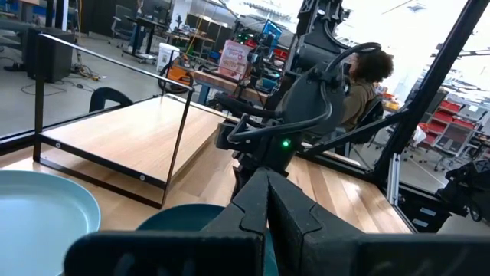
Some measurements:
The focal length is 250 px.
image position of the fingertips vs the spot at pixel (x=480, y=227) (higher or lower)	higher
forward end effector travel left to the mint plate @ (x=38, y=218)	13.4 cm
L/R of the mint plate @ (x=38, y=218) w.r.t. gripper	left
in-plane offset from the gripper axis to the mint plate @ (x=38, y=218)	left: 24.8 cm; down: 12.5 cm
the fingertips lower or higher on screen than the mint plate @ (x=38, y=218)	higher
